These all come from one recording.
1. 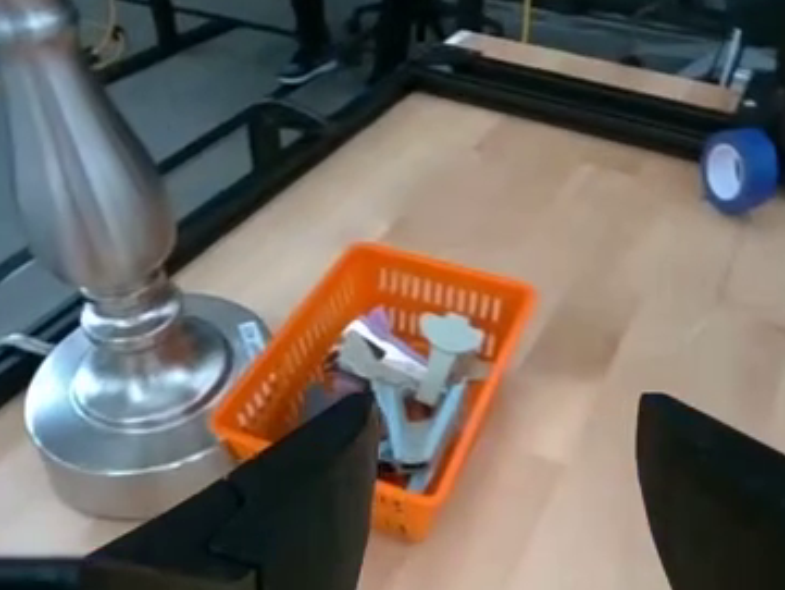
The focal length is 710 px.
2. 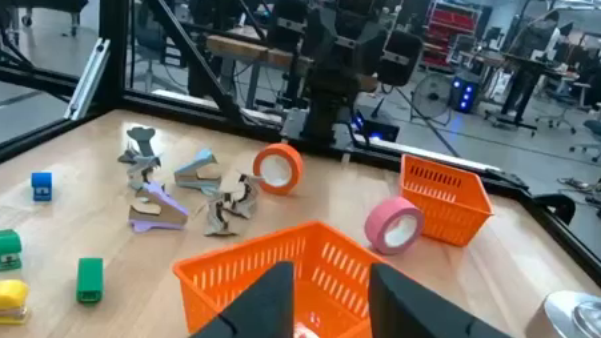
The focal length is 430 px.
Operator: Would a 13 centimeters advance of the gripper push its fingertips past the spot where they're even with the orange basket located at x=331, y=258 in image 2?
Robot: No.
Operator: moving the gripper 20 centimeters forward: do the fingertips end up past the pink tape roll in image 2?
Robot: No.
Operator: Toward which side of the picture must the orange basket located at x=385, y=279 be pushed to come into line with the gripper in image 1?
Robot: Right.
